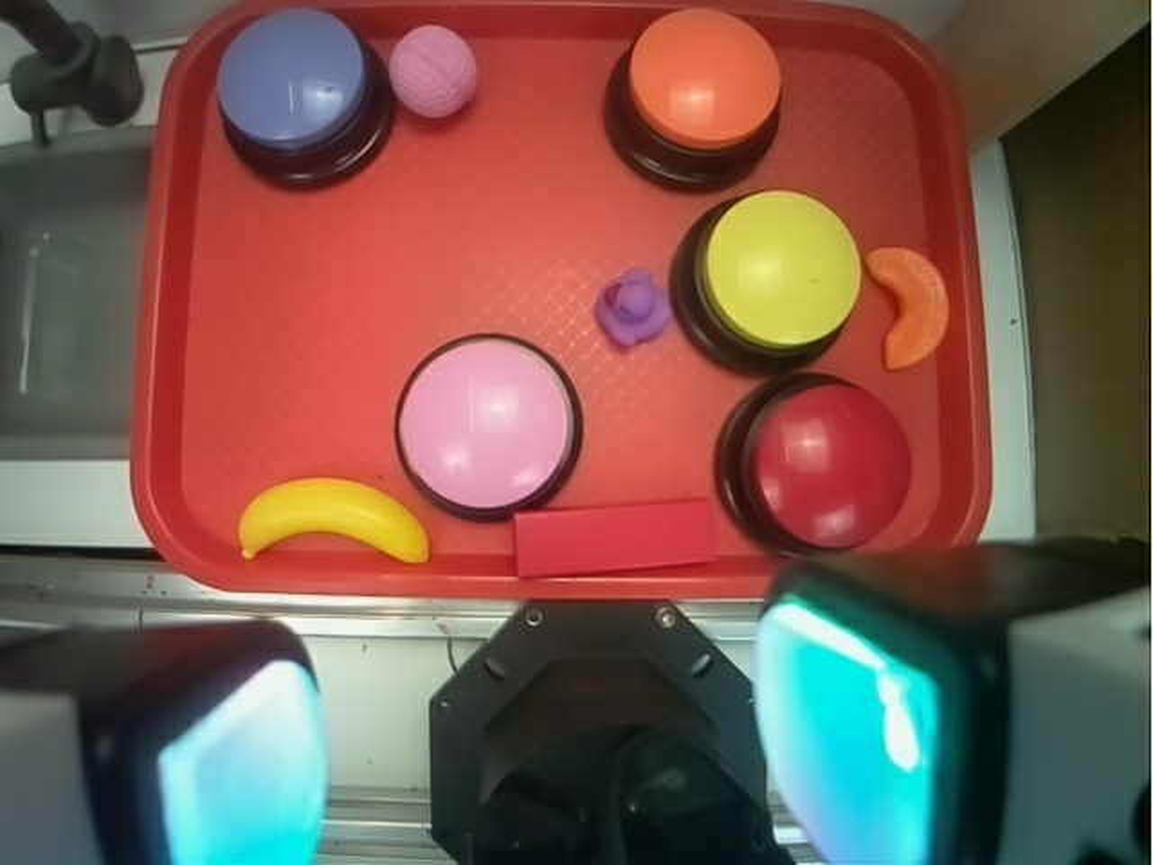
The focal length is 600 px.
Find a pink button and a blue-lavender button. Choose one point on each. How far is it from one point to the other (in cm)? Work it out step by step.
Pink button: pixel (487, 424), depth ~ 24.9 cm
Blue-lavender button: pixel (292, 74), depth ~ 25.9 cm
Difference across the image ~ 18.4 cm
Depth difference = 25.9 - 24.9 = 1.0 cm
Total distance = sqrt(difference across the image**2 + depth difference**2) = sqrt(18.4**2 + 1.0**2) = 18.4 cm
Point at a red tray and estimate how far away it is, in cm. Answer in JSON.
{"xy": [271, 359], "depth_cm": 28.3}
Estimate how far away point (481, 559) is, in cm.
27.8
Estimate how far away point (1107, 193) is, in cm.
24.4
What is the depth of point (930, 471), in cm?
28.7
